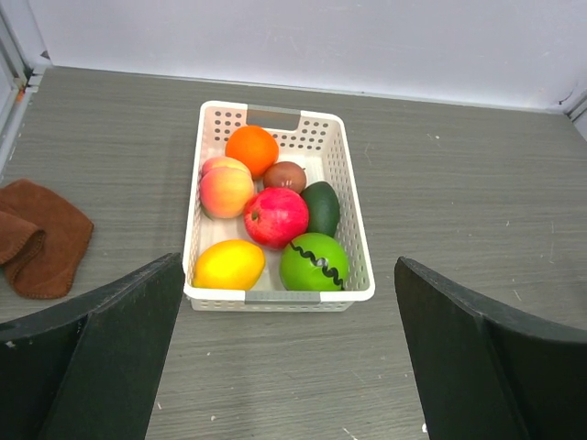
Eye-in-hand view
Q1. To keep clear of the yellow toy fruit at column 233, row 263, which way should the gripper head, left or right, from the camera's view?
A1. right

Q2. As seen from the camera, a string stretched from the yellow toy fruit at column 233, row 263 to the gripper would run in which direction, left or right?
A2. right

